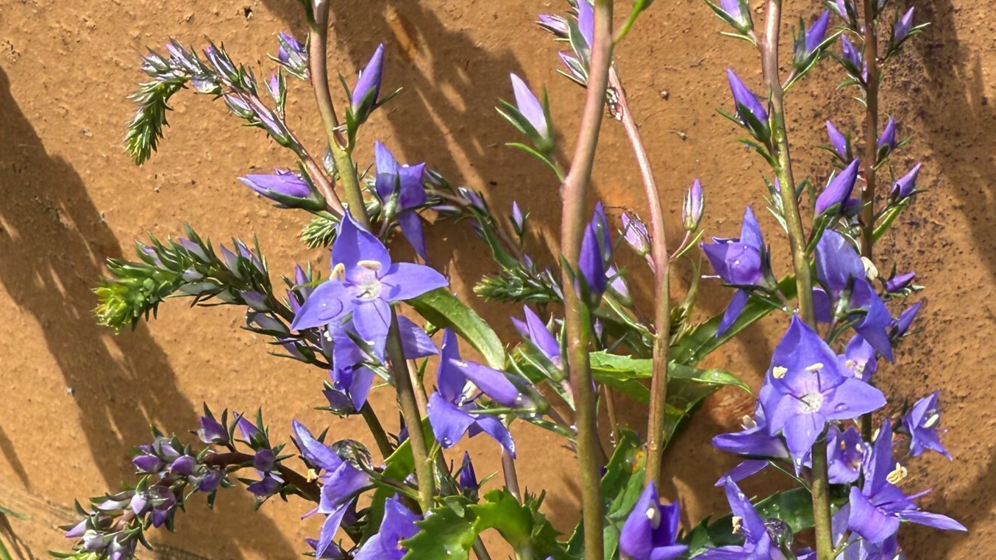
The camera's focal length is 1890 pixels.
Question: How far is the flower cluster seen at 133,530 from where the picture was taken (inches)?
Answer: Relative to the camera, the flower cluster seen at 133,530 sits at a depth of 28 in.

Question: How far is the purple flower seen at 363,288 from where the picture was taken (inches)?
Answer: Relative to the camera, the purple flower seen at 363,288 sits at a depth of 22 in.

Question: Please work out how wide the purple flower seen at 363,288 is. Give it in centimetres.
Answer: Side to side, the width of the purple flower seen at 363,288 is about 4 cm.

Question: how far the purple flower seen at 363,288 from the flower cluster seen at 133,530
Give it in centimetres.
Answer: From the purple flower seen at 363,288 to the flower cluster seen at 133,530 it is 20 cm.

